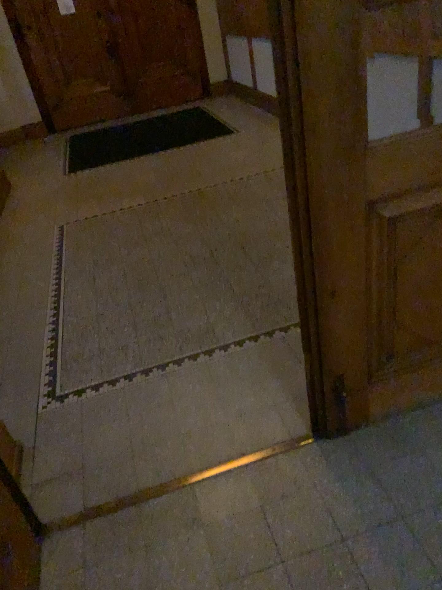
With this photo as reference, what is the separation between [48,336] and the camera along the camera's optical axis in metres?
2.75

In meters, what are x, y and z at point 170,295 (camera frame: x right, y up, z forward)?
(-0.29, -0.04, 2.90)

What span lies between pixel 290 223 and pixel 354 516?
0.95 meters

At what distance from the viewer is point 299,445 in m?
1.82

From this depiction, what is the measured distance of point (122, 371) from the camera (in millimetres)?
2371

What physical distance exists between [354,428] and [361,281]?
630 mm

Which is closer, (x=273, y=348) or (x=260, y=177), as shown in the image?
(x=273, y=348)

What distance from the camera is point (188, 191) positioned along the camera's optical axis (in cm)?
438

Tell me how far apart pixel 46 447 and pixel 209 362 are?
0.80 meters

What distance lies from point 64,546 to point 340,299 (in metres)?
1.22

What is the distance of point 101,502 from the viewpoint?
5.75 ft

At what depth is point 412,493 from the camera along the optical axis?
1.58 m

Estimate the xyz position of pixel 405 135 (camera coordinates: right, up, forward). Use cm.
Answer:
(52, 43, 136)

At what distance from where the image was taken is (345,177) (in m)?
1.33

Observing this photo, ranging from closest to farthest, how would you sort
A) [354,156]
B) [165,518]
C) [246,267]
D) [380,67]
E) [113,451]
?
[354,156] → [165,518] → [113,451] → [246,267] → [380,67]

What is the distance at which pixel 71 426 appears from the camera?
2115mm

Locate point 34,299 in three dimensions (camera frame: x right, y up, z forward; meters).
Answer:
(-1.19, -0.07, 3.14)

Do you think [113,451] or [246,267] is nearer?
[113,451]

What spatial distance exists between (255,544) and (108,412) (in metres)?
0.91

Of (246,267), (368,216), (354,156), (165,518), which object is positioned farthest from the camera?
(246,267)

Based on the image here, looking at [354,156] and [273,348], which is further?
[273,348]

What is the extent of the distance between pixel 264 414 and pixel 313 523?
0.50m

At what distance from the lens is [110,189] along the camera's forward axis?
16.0 ft
